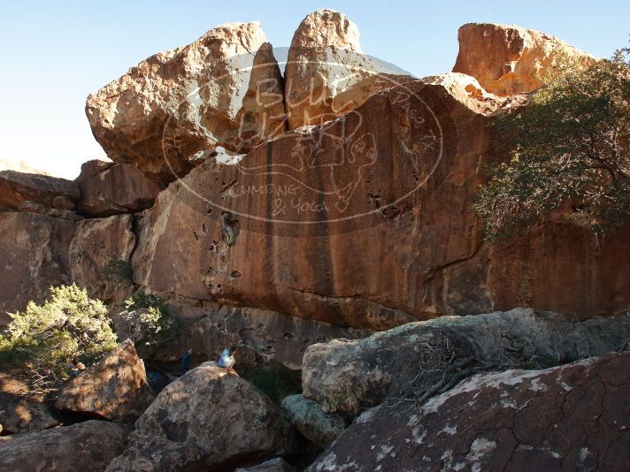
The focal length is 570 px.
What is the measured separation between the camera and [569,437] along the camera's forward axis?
4139 millimetres

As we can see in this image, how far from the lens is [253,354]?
12101mm

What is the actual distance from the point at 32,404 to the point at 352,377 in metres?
5.95

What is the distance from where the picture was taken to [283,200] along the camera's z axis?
439 inches

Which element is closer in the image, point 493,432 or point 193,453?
point 493,432

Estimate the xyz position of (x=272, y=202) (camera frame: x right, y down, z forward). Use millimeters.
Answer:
(-853, -659, 11329)

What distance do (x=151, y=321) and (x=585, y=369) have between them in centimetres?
1022

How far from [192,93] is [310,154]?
17.9 feet

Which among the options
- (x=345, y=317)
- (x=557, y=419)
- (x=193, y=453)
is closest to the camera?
(x=557, y=419)

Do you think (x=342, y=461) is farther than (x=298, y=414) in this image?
No

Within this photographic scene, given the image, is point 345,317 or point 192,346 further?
point 192,346

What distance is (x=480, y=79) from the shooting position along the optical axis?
1501 cm

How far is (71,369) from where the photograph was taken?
1094cm

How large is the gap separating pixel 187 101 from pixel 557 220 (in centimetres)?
992

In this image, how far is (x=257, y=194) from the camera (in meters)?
11.7

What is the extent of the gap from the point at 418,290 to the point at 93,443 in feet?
18.1

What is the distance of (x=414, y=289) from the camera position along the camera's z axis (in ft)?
32.1

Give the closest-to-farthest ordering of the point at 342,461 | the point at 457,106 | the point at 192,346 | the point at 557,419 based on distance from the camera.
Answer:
1. the point at 557,419
2. the point at 342,461
3. the point at 457,106
4. the point at 192,346

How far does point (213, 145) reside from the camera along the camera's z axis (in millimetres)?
15152

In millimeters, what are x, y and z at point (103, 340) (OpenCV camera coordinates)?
(-4334, 2153, 11641)

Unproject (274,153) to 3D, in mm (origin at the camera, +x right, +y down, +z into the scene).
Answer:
(-801, -1645, 11338)

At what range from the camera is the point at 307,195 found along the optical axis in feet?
35.5

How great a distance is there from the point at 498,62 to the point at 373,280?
7.70 m
